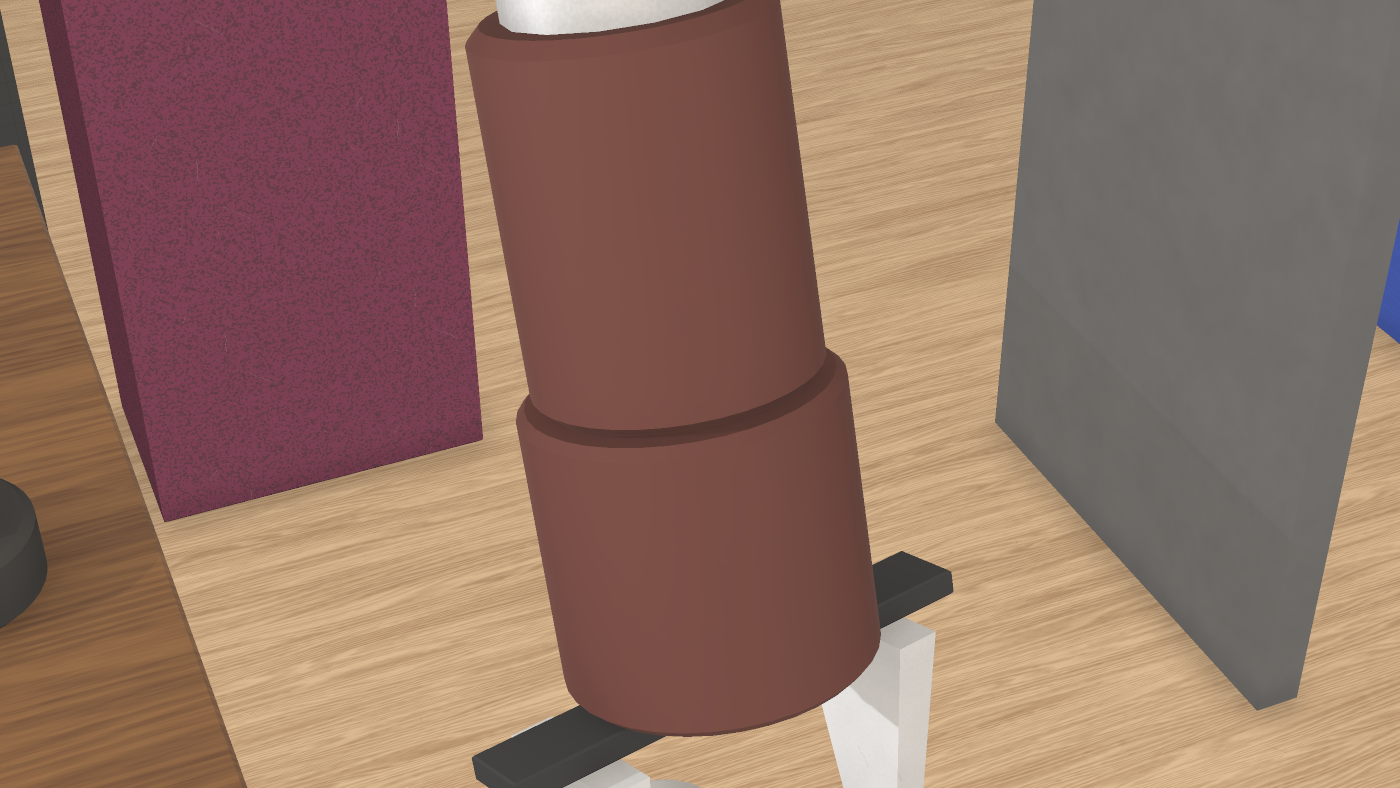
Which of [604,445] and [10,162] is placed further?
[10,162]

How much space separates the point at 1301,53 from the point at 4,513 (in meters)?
1.129

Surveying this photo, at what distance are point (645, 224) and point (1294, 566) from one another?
157.1cm

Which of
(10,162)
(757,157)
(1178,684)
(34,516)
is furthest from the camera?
(1178,684)

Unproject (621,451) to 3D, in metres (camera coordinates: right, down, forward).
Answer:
(-0.015, 0.011, 0.408)

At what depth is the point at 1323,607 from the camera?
2078 millimetres

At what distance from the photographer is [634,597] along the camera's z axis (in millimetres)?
419

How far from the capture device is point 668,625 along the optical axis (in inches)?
16.49

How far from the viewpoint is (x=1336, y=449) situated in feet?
5.899

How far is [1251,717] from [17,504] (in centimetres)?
135.2

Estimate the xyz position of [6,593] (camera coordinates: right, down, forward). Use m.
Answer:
(-0.276, 0.080, 0.862)

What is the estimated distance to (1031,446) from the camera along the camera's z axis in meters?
2.248

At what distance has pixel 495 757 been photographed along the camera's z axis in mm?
434

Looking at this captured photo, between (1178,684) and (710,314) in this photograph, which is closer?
(710,314)

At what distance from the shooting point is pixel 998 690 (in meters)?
1.989

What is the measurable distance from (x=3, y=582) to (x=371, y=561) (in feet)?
4.226

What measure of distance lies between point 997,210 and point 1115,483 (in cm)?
65.2

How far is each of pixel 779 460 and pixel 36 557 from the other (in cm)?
55.0

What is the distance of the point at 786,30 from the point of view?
10.073 ft

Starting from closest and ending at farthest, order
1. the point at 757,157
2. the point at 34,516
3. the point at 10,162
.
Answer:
the point at 757,157, the point at 34,516, the point at 10,162

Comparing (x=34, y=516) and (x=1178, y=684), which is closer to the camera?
(x=34, y=516)

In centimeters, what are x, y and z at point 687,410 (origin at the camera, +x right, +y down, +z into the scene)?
(-0.2, 0.3, 40.6)

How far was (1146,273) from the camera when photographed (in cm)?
195.4
